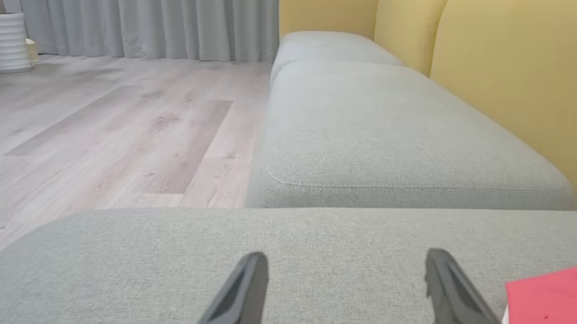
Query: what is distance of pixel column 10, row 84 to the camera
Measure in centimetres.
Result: The camera is 275.4 centimetres from pixel column 10, row 84.
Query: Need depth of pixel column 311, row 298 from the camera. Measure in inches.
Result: Approximately 11.9 inches.
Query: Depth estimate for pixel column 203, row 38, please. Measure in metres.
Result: About 3.784 metres from the camera.
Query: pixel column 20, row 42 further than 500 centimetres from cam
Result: No
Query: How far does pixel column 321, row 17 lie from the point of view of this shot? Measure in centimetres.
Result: The depth is 283.0 centimetres.
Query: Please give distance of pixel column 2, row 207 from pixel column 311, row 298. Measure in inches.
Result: Around 50.3 inches, point to point.
